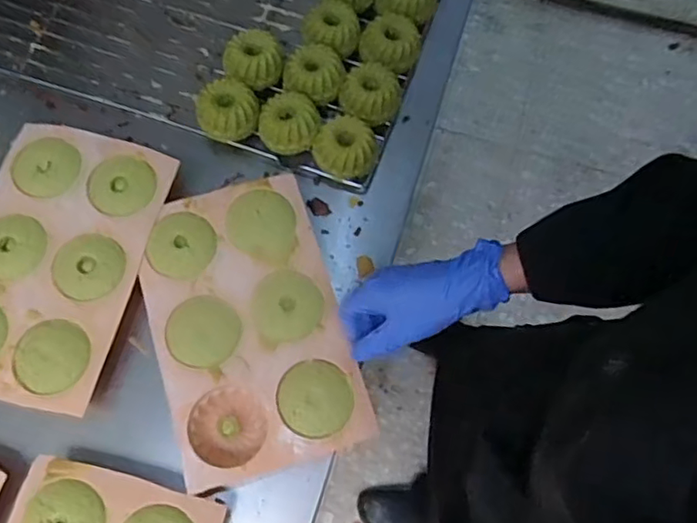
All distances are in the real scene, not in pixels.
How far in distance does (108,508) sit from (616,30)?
1.718 m

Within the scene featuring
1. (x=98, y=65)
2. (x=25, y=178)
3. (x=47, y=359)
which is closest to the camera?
(x=47, y=359)

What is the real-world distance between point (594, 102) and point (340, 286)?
50.19 inches

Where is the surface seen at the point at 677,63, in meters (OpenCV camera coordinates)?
(0.883, -0.532, 1.651)

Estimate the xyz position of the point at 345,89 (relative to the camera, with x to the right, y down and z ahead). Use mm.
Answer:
(-4, -185, 647)

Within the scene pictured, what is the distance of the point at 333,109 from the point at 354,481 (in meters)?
0.857

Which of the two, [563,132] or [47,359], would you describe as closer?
[47,359]

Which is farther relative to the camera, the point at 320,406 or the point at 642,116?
the point at 642,116

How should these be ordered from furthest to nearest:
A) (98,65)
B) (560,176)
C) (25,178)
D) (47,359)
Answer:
1. (560,176)
2. (98,65)
3. (25,178)
4. (47,359)

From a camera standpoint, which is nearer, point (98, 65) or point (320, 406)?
point (320, 406)

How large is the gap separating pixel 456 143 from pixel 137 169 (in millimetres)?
1072

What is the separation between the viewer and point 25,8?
0.681 meters

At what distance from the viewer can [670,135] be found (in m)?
1.548

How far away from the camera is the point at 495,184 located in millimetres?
1492

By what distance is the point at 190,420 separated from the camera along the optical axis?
546 mm

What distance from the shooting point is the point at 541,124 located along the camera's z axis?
1566 mm

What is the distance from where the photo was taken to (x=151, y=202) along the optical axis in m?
0.599

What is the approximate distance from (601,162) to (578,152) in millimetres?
60

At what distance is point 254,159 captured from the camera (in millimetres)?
656

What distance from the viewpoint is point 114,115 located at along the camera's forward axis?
0.658m

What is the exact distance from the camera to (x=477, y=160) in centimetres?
152.7

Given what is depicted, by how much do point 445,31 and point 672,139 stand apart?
1085mm

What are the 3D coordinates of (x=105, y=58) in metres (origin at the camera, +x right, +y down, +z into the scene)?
(-0.276, -0.231, 0.672)
